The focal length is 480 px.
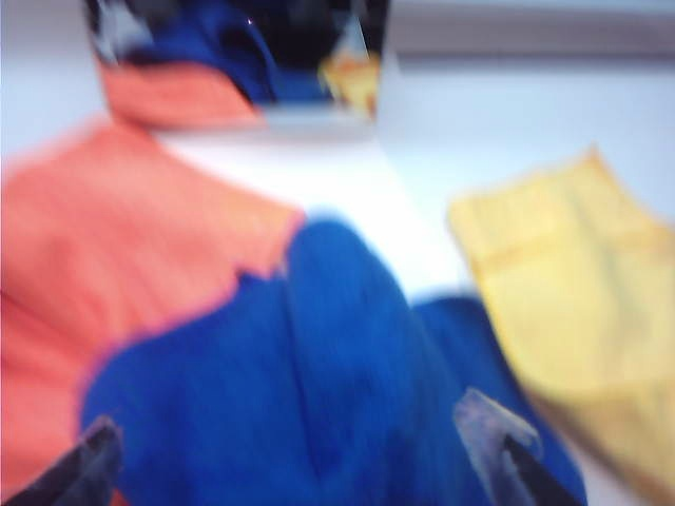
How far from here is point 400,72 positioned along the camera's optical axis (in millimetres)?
461

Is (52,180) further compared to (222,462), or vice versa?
(52,180)

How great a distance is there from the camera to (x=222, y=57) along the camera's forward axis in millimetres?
330

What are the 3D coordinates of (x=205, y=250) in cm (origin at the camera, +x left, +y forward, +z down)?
(7.7, 26.3, -0.2)

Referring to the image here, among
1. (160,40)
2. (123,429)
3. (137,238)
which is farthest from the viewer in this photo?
(160,40)

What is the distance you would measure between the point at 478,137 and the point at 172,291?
295 mm

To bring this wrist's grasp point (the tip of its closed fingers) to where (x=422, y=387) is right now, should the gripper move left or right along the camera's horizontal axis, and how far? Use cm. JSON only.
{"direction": "right", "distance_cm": 3.8}

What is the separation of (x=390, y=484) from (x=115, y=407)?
10.3 cm

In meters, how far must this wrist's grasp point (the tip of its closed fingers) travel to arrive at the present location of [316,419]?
0.08

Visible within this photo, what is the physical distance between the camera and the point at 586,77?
0.52 meters

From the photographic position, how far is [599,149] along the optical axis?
0.44 m

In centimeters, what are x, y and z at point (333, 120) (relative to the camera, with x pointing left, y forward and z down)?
(1.0, 37.8, -10.5)

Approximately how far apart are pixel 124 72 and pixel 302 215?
14.9 centimetres

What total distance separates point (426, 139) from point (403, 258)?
0.435ft

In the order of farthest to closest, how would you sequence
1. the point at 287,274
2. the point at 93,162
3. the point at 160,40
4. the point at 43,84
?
the point at 43,84
the point at 160,40
the point at 93,162
the point at 287,274

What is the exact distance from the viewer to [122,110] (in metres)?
0.33

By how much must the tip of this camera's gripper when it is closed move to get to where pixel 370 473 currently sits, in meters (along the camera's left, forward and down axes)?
(-0.017, 0.055, 0.031)

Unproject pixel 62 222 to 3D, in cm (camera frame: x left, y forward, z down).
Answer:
(14.5, 24.6, -1.6)

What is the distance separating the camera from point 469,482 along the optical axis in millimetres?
181

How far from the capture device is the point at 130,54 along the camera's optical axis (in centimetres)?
31.3

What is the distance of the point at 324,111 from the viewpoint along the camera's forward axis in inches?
14.63

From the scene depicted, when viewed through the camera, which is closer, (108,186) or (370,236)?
(108,186)

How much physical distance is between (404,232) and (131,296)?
0.599 ft

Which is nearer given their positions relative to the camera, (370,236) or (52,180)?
(52,180)

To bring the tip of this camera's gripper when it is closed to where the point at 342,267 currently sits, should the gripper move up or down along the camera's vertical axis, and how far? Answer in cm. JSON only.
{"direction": "up", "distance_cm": 3.2}

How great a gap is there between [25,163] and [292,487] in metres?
0.24

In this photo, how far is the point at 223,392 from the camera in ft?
0.63
